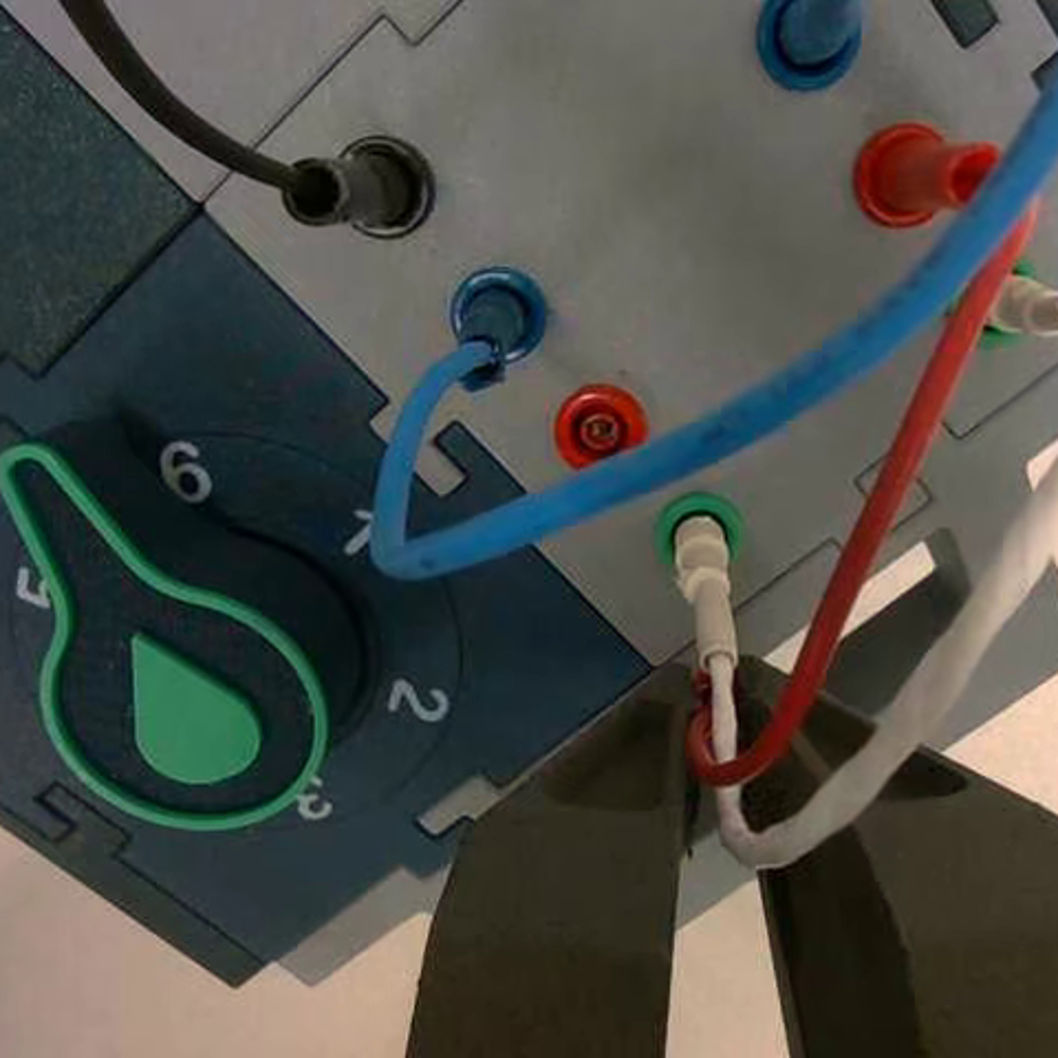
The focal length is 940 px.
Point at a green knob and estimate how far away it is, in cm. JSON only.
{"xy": [155, 664], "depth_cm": 13.3}
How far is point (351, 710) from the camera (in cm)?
15.5
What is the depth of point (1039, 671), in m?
0.16
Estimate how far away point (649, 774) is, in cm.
9.5
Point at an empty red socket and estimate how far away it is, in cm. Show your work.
Position in the image: (600, 426)
Endpoints: (553, 439), (639, 405)
Size in the image = sqrt((639 - 553)^2 + (439 - 405)^2) = 92 px
True size: about 1.4 cm
Depth = focal length * true size / size in the image = 940 * 1.4 / 92 = 14.3 cm
